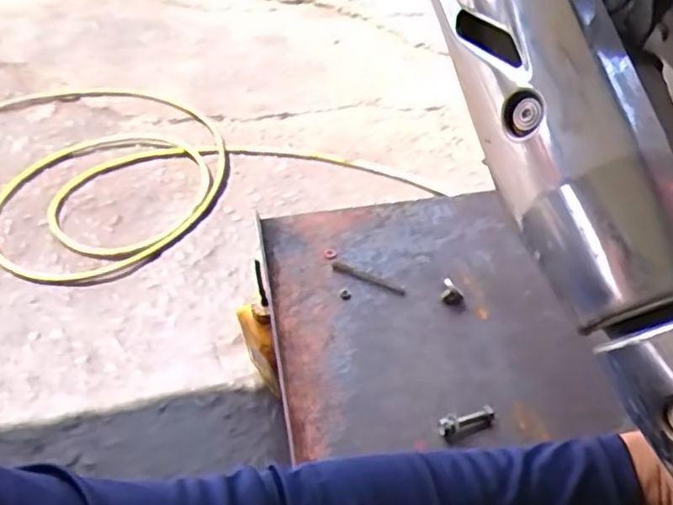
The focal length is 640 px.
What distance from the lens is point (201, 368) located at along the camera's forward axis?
43.28 inches

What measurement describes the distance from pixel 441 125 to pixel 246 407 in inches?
37.76

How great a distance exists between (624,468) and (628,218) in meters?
0.187

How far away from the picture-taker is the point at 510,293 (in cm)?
67.2

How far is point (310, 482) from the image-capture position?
38.0 centimetres

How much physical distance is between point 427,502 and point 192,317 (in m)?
0.882

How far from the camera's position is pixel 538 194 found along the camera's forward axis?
299 millimetres

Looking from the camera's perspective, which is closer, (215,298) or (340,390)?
(340,390)

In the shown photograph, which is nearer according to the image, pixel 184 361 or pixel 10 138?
pixel 184 361

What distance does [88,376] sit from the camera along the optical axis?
3.569ft

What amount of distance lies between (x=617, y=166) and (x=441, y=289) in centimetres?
39.4

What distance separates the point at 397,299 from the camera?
2.191 ft

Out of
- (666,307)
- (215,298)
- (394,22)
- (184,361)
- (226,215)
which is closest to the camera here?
(666,307)

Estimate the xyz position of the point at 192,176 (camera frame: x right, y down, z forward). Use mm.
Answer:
(-328, -173, 1464)

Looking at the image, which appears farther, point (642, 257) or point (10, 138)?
point (10, 138)

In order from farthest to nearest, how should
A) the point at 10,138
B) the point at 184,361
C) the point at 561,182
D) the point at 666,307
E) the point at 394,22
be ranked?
1. the point at 394,22
2. the point at 10,138
3. the point at 184,361
4. the point at 561,182
5. the point at 666,307

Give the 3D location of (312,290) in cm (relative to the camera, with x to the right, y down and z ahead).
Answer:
(-2.5, 4.0, 67.2)

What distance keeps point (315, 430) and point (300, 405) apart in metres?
0.027

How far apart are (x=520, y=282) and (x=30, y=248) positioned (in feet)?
3.352

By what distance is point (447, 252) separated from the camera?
71.4 centimetres

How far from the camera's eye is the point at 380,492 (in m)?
0.379

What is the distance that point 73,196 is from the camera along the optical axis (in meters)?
1.389

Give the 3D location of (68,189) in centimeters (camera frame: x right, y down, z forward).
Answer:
(-58.7, -13.7, 141.2)
